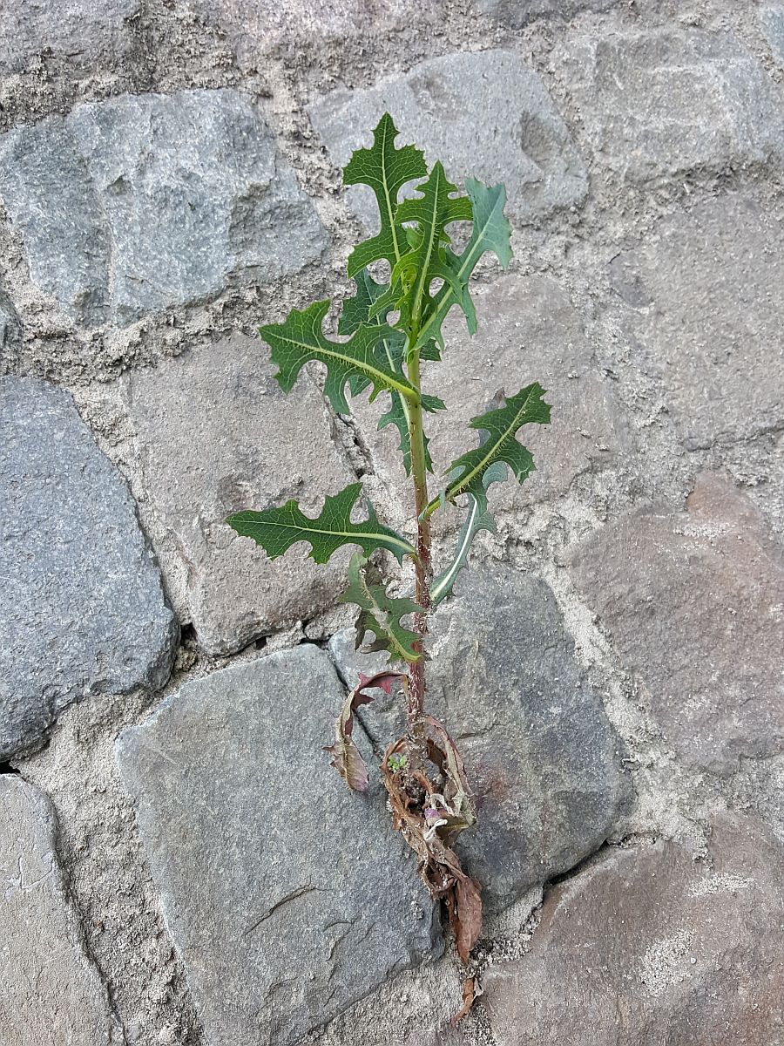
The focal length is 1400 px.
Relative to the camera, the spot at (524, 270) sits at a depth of 81.1 cm.
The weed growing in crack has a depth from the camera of 54.6 cm.
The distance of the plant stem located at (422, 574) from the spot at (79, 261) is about 28.8 cm.
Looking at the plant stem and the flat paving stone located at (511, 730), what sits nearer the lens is the plant stem.
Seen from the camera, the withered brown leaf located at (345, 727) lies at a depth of 63.5 cm.
